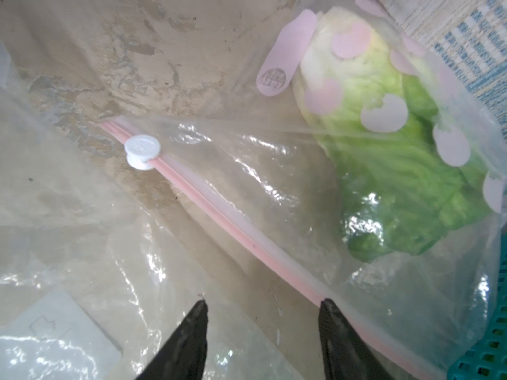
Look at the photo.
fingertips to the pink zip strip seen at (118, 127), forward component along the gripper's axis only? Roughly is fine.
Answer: 0.09 m
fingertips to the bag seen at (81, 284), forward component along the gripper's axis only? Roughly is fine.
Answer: 0.03 m
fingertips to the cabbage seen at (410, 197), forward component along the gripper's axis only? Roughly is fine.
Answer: 0.06 m
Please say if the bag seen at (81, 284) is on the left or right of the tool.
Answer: Left
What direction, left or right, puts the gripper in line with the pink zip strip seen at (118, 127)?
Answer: Left
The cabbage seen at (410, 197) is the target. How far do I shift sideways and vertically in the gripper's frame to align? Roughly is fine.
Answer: 0.09 m to the right; 0.02 m up
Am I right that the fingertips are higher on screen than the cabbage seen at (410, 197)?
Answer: No
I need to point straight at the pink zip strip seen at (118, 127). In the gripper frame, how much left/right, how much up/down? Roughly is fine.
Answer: 0.10 m to the left; 0.06 m up
